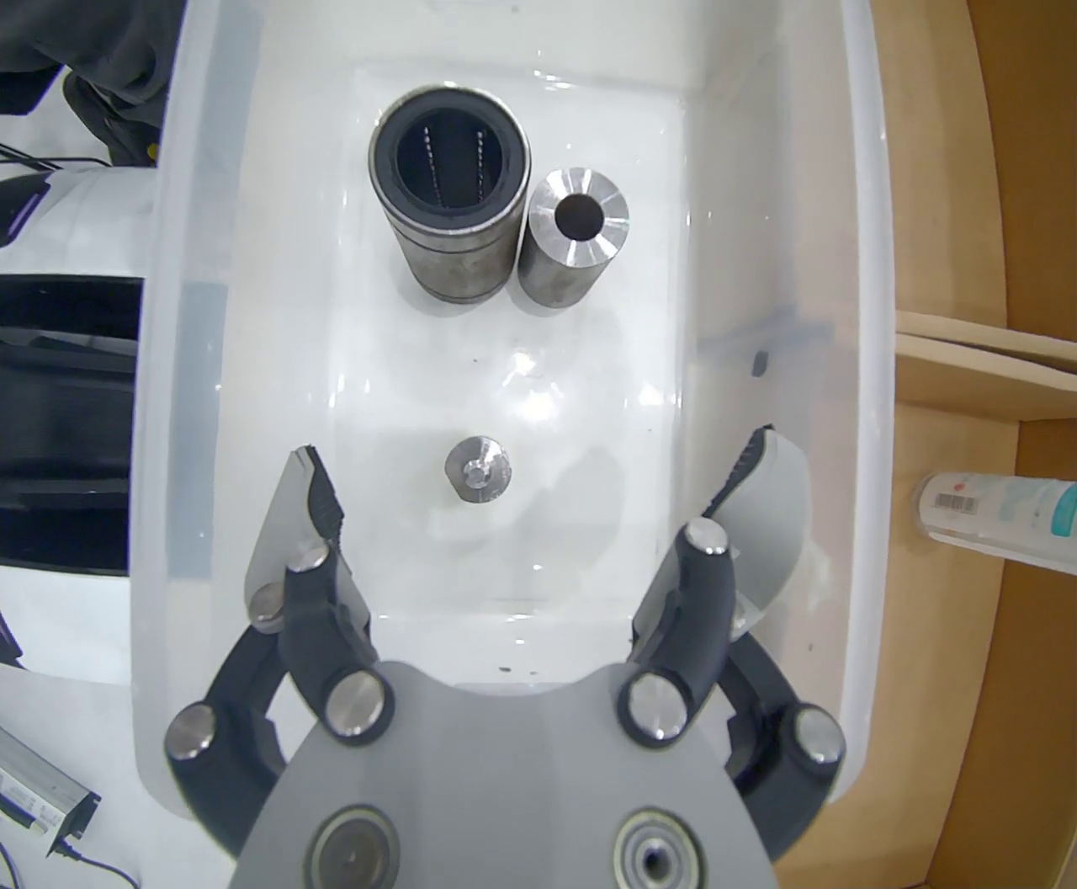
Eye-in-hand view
farther of the smaller steel bushing and the large black-bored bearing sleeve = The smaller steel bushing.
the small steel stud aperture needed = 23 mm.
the bin at pixel (860, 252) to the smaller steel bushing at pixel (575, 236) straight line = 95 mm.
